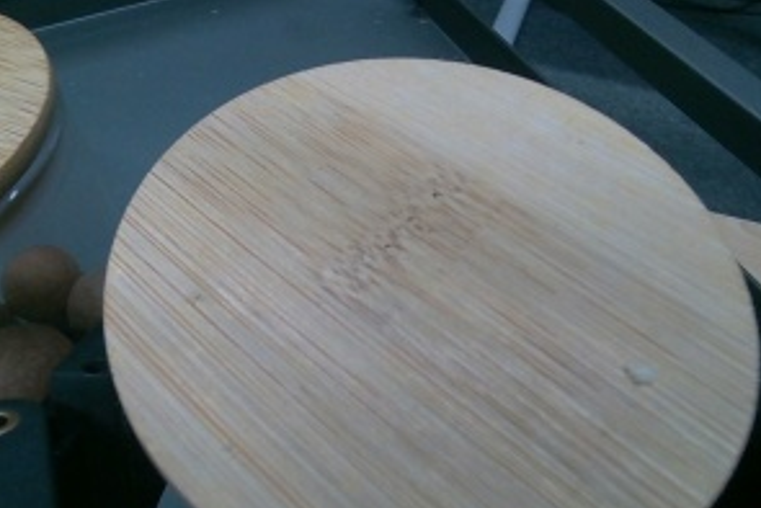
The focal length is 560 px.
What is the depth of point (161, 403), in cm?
6.4
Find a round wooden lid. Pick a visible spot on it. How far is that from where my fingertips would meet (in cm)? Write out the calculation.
Where the fingertips would meet: pixel (381, 298), depth ≈ 11.2 cm
Round wooden lid: pixel (432, 323), depth ≈ 6.7 cm
Ahead = object depth − fingertip depth = 6.7 − 11.2 = -4.5 cm
Right of the fingertips ≈ 0.3 cm
Down from the fingertips ≈ 0.0 cm
Straight-line distance = √(ahead² + right² + down²) = √((-4.5)² + 0.3² + 0.0²) = 4.5 cm
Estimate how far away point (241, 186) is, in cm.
7.8
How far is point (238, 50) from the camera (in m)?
0.240
